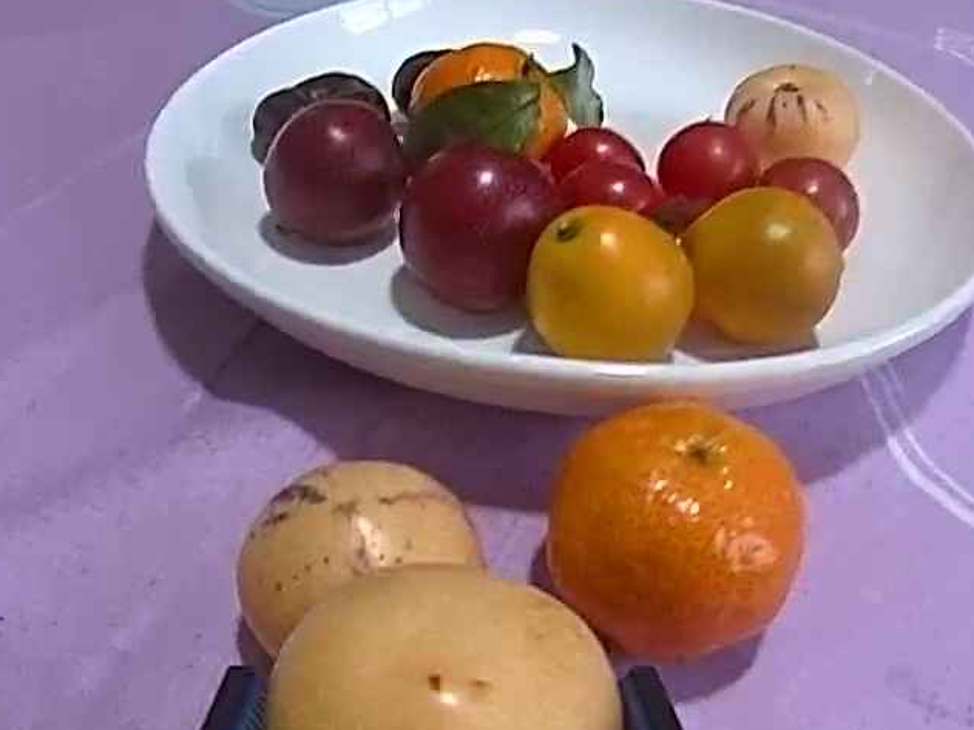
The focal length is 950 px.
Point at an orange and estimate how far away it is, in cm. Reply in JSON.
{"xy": [670, 511], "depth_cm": 15.4}
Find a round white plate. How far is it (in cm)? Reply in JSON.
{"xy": [670, 59], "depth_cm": 34.4}
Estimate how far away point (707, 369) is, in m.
0.178
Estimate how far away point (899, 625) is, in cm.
18.0
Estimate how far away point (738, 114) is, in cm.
27.3
